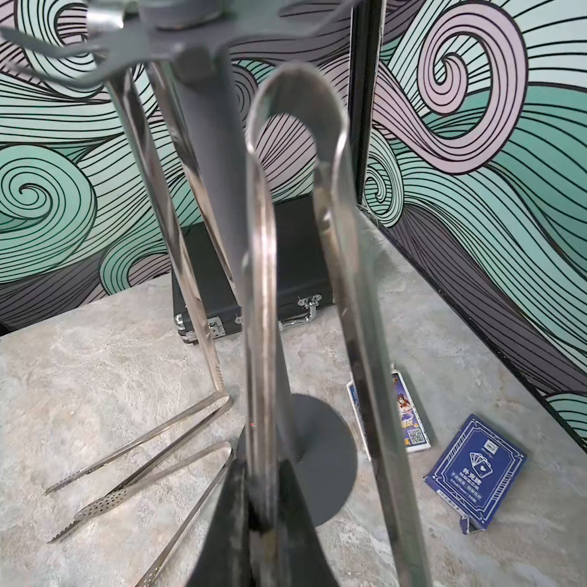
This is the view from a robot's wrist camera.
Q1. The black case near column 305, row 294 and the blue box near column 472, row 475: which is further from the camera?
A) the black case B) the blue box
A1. A) the black case

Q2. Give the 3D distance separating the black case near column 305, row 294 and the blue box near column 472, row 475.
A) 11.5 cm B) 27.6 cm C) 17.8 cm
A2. B) 27.6 cm

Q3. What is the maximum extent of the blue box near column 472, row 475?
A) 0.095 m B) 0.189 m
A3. A) 0.095 m

